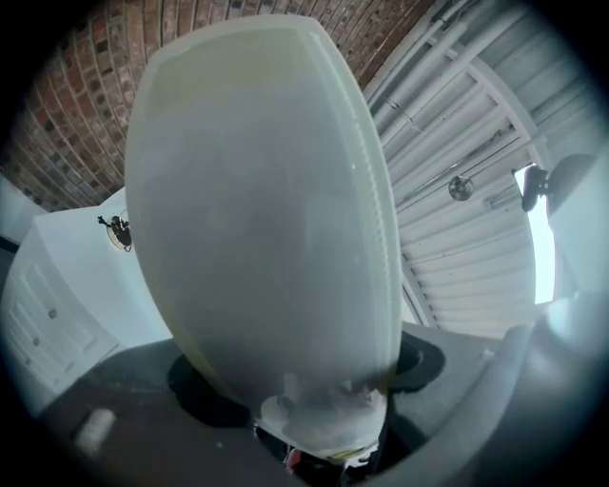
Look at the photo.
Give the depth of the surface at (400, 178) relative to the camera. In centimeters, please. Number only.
133.6
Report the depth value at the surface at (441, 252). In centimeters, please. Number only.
126.9
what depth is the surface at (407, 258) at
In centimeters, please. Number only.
169.8
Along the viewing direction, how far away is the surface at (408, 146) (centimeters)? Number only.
106.9
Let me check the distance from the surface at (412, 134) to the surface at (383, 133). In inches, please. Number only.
17.0
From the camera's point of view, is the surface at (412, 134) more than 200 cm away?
no
